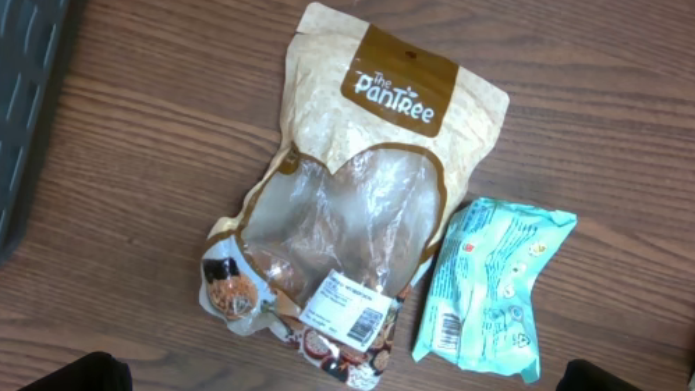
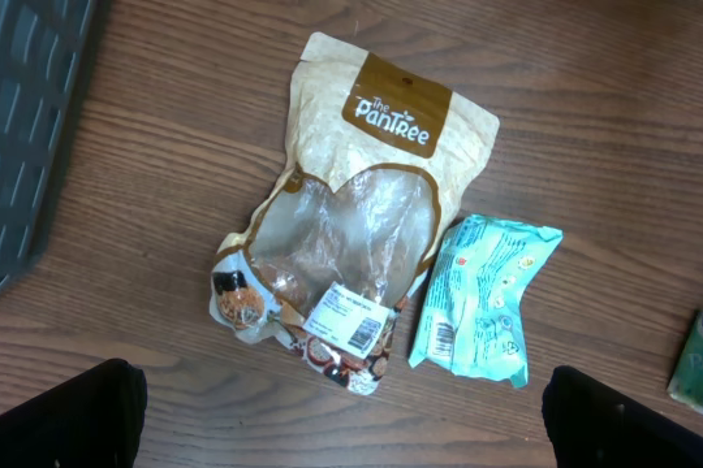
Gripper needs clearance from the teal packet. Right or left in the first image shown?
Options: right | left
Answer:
left
